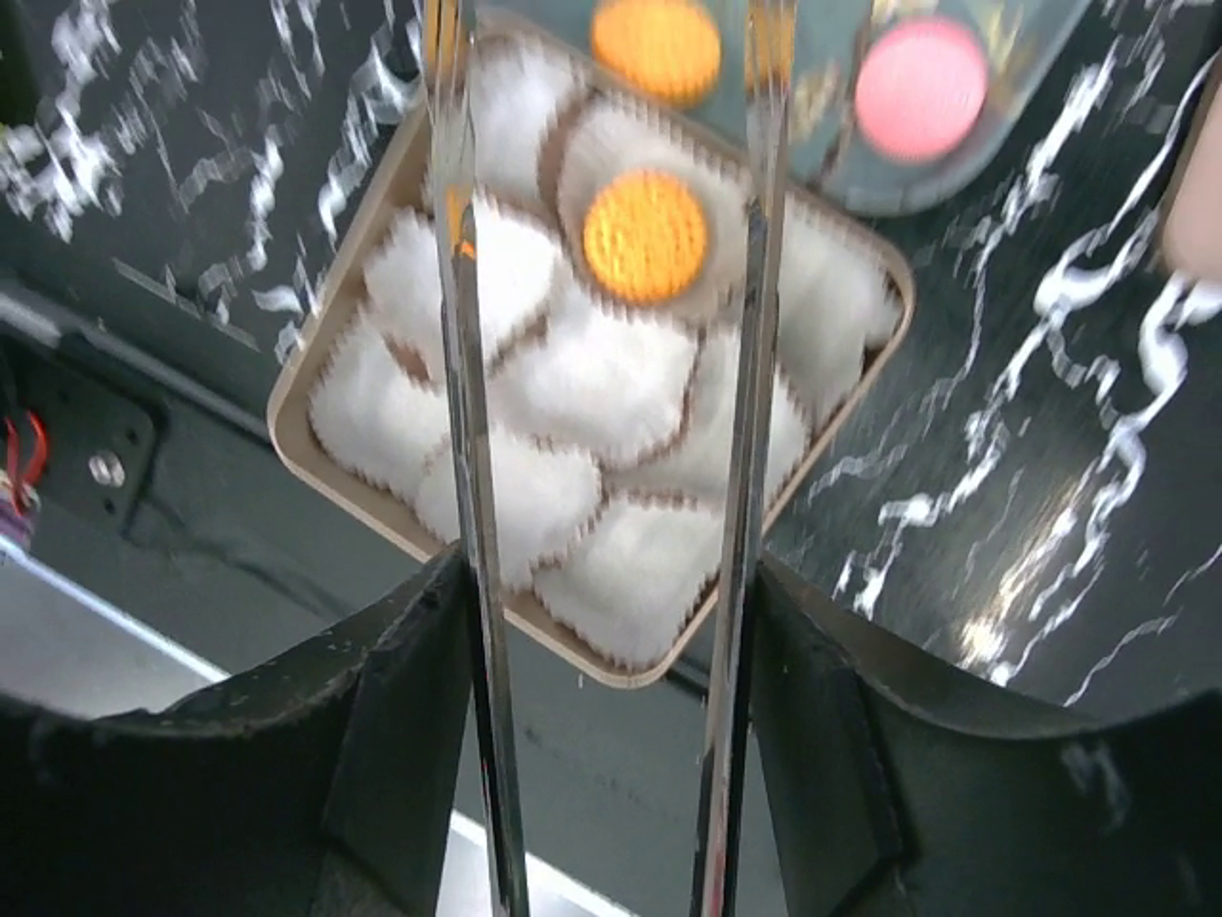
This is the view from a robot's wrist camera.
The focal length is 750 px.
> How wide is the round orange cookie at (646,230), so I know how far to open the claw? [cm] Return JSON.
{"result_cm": 4.8}
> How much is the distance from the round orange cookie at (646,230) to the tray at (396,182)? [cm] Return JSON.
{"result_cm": 9.5}
